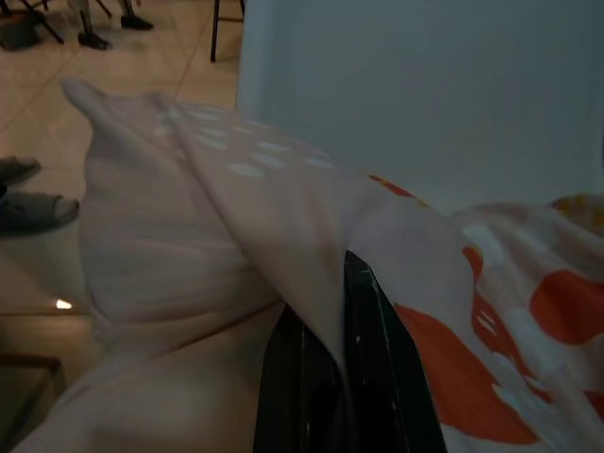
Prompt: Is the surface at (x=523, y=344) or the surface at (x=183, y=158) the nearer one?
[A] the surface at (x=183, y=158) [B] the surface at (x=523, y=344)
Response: [A]

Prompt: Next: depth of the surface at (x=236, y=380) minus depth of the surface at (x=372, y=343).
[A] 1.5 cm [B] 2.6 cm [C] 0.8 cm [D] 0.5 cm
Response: [B]

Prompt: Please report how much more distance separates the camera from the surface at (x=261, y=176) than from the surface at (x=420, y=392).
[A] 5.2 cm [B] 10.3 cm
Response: [A]

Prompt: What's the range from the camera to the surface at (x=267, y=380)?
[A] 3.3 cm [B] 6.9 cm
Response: [B]

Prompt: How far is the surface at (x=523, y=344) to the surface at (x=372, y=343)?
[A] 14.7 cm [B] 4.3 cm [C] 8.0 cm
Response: [A]

